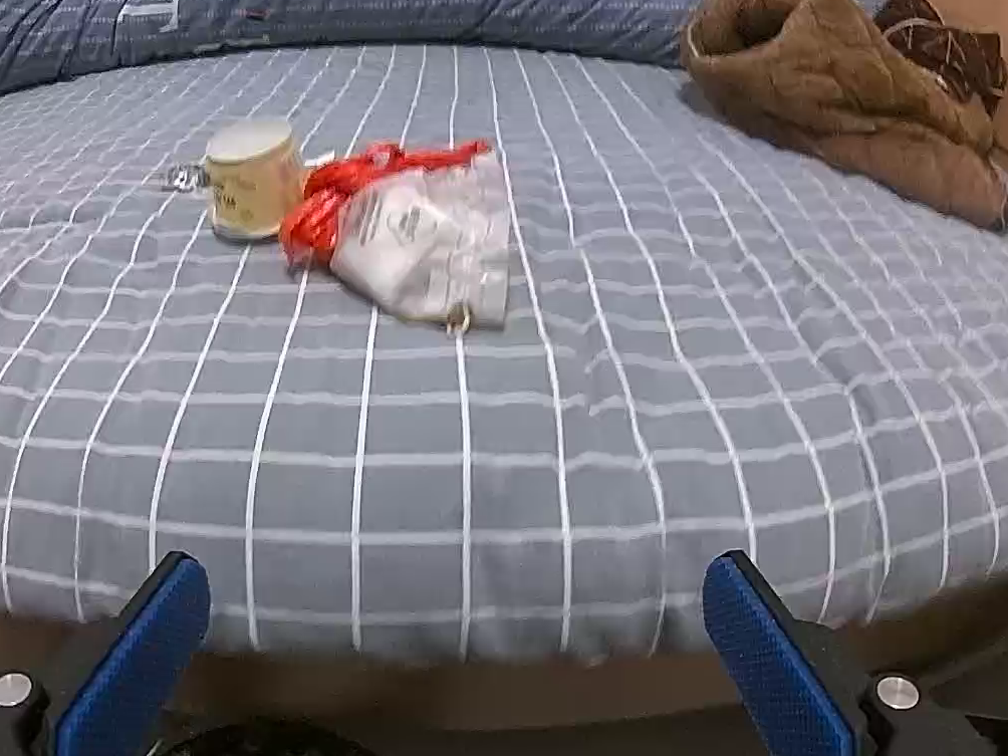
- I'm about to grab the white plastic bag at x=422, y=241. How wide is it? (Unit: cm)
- Roughly 10.4 cm.
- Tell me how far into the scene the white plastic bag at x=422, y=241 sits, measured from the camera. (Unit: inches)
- It's about 14.0 in away.
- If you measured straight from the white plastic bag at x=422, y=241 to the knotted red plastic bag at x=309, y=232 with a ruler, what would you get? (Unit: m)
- It's about 0.082 m.
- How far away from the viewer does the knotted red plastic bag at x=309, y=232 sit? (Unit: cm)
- It's 38.4 cm away.
